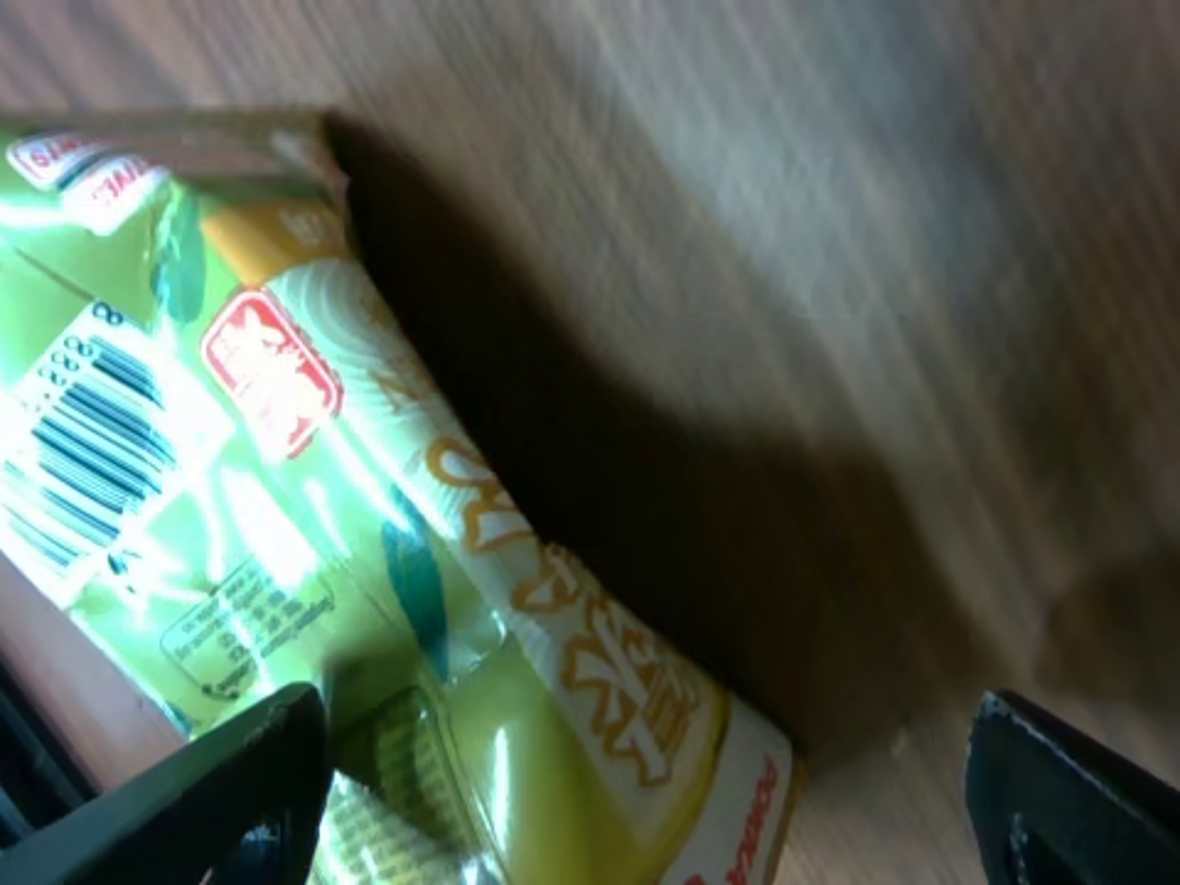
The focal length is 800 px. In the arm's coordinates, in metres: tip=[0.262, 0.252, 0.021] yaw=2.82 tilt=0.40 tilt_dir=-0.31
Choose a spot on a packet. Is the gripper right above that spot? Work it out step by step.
Packet: pixel (148, 382)
Where the gripper would land: (644, 731)
Error right in the picture ~ -0.057 m
Error up in the picture ~ 0.039 m
Picture right, in the arm's axes = (cos(yaw), sin(yaw)) = (cos(2.82), sin(2.82)) = (-0.949, 0.316)
Picture up, in the arm's axes = (-sin(yaw), cos(yaw)) = (-0.316, -0.949)
Move = error right * picture right + error up * picture up = -0.057 * (-0.949, 0.316) + 0.039 * (-0.316, -0.949) = (0.042, -0.055) m
New position = tip + move = (0.262, 0.252) + (0.042, -0.055) = (0.304, 0.197) m
Length of the move = sqrt(0.042**2 + (-0.055)**2) = 0.069 m
Lined up (within 0.02 m)? 0.069 >= 0.02, so no
